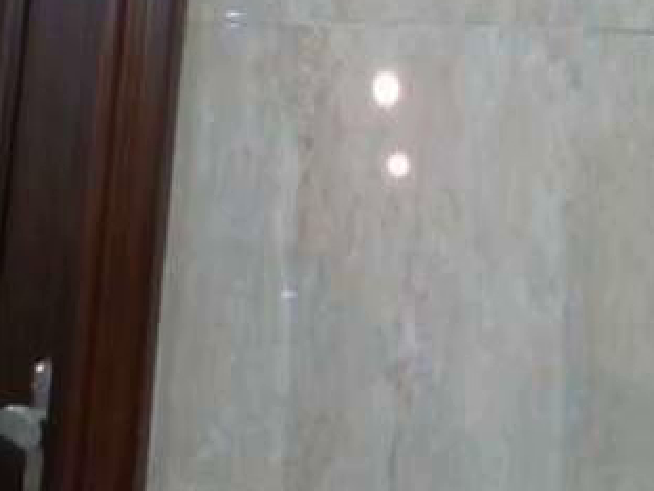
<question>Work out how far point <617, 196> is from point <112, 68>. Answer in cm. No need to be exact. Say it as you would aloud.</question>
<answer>Thirty-two centimetres.</answer>
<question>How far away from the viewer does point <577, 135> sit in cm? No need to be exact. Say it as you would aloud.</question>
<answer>Forty-one centimetres.</answer>
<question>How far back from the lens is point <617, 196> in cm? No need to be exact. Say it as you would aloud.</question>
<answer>Forty centimetres.</answer>
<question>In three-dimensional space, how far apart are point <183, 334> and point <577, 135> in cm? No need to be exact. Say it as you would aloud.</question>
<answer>Twenty-five centimetres.</answer>
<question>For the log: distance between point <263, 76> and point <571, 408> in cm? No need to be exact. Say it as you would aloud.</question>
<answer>Twenty-four centimetres.</answer>
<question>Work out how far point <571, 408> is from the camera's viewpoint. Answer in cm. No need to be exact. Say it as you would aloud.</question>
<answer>Thirty-nine centimetres.</answer>
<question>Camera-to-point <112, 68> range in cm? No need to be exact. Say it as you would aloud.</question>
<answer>Forty-four centimetres.</answer>
